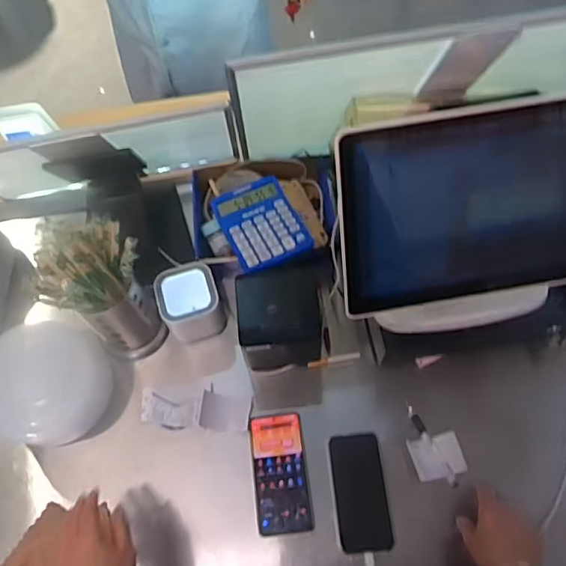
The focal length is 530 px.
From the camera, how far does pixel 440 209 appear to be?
573 mm

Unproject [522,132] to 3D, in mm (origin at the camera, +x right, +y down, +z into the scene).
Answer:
(239, -150, 528)

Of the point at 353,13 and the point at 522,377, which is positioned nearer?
the point at 522,377

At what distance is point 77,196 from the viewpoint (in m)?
0.996

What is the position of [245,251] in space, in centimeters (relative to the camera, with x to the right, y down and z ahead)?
(-5.7, -4.8, 81.6)

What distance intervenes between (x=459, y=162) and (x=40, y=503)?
0.723 meters

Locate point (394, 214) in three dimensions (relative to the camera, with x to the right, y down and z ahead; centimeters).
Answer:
(12.1, -7.4, 57.1)

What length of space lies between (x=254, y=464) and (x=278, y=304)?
0.234m

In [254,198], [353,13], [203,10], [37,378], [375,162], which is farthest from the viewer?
[353,13]

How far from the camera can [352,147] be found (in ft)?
1.720

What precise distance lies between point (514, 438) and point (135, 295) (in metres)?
0.685

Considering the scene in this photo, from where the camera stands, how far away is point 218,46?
4.255 feet

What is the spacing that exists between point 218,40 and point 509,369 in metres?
0.992

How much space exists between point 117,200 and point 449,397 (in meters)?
0.687

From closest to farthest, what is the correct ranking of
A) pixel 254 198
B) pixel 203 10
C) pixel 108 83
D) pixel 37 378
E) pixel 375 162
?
pixel 375 162 → pixel 37 378 → pixel 254 198 → pixel 203 10 → pixel 108 83

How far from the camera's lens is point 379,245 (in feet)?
1.920

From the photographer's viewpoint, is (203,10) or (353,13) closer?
(203,10)

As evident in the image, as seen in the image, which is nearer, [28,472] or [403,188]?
[403,188]

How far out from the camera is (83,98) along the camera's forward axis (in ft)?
6.780

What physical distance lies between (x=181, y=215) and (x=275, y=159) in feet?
0.649

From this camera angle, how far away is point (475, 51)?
0.650 m

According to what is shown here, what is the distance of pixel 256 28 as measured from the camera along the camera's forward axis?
133.5 cm

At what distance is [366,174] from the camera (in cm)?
54.5
